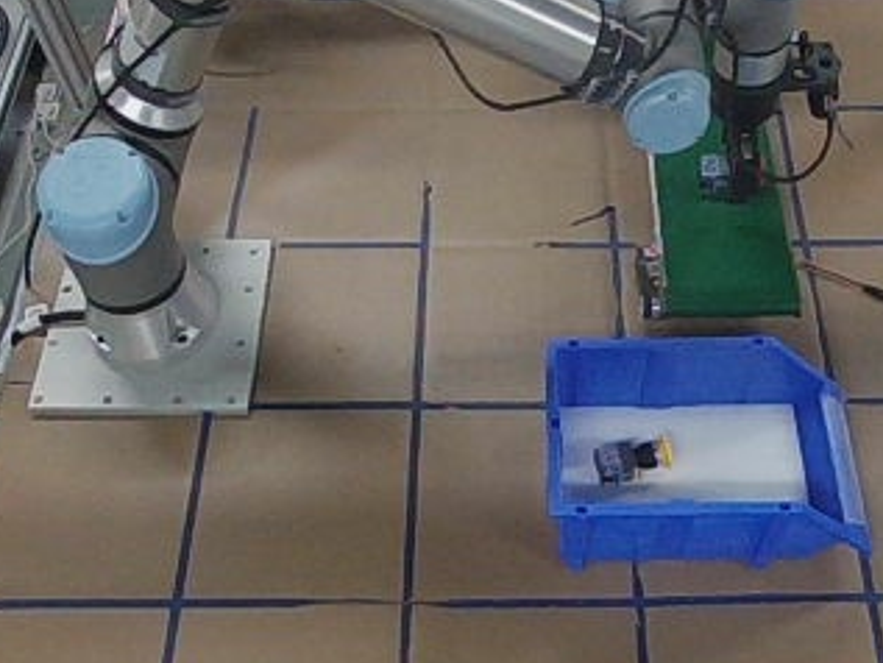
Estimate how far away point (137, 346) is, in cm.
116.9
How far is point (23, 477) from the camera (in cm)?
114.1
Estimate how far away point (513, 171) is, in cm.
135.5
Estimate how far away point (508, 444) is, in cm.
115.4
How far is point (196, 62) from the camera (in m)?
1.028
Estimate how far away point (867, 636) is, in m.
1.039
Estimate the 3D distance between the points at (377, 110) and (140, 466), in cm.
60.6
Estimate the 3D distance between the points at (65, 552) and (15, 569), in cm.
5.3
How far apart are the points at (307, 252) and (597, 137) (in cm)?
42.1
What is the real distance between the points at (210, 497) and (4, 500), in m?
0.225
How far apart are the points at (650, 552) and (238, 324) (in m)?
0.558
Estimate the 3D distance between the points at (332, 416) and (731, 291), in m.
0.476
